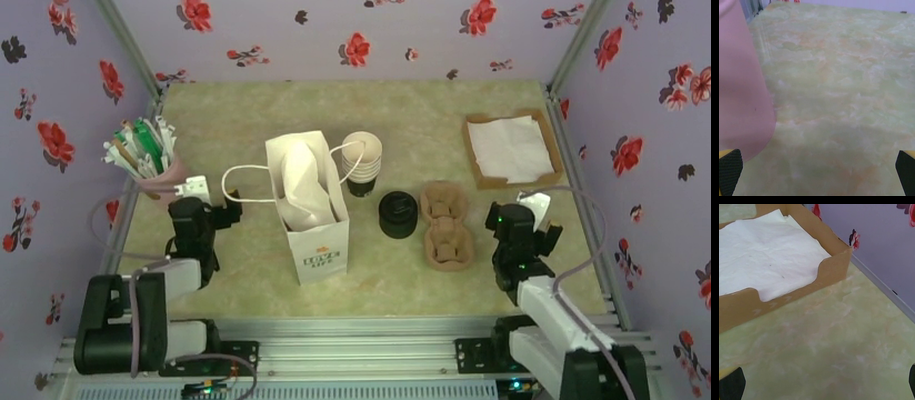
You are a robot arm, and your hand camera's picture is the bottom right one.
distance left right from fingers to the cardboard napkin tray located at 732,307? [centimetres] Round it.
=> 10 centimetres to the left
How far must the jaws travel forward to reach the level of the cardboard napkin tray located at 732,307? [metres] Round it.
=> approx. 0.09 metres
